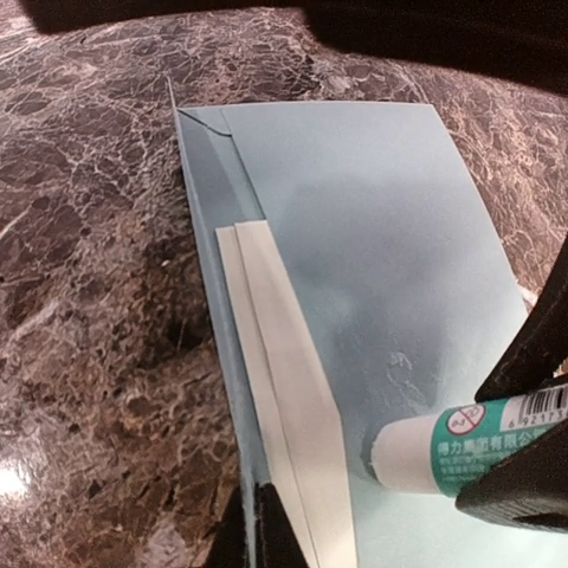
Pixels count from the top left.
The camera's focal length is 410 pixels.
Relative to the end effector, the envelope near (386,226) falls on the right.
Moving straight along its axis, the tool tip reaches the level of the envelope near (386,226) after 0.07 metres.
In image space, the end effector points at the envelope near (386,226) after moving up.
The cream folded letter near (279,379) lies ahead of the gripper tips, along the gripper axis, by 0.03 metres.
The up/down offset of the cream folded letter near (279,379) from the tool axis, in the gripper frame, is 0.02 metres up.
